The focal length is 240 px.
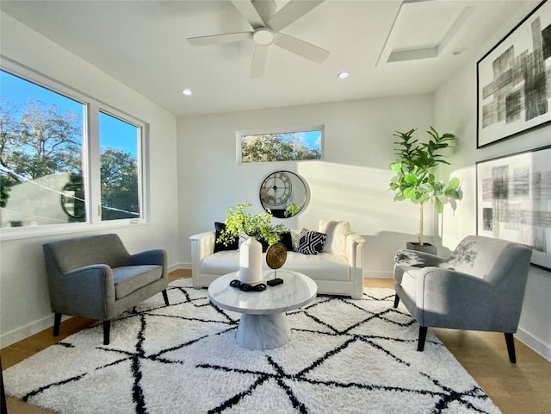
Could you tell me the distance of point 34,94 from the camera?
2.21 metres

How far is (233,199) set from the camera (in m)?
3.97

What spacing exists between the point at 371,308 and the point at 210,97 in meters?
3.37

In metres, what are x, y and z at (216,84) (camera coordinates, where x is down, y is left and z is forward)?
(-1.56, 0.75, 3.07)

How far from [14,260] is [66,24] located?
6.59 ft

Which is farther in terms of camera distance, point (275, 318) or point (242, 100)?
point (242, 100)

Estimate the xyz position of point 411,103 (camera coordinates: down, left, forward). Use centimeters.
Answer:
(-149, -195, 346)

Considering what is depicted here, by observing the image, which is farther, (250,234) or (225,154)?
(225,154)

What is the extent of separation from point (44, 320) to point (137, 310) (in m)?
0.73

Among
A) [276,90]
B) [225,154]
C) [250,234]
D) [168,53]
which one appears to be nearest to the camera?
[250,234]

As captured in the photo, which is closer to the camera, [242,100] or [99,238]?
[99,238]

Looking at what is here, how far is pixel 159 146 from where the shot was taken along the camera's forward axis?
3.75 metres

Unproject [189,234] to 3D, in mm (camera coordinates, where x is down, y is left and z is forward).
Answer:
(468, 1478, 4145)

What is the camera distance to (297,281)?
2016mm

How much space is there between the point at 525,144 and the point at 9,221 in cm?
425

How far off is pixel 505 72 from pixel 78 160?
418 cm

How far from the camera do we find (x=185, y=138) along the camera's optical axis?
4.15 metres

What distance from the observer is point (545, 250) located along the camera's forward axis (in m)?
1.74

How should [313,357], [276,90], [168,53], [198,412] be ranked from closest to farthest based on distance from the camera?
[198,412] → [313,357] → [168,53] → [276,90]

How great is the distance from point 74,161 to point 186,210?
5.91 ft

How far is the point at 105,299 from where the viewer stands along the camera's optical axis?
1880mm

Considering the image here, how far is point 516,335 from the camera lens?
199cm

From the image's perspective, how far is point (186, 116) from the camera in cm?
414
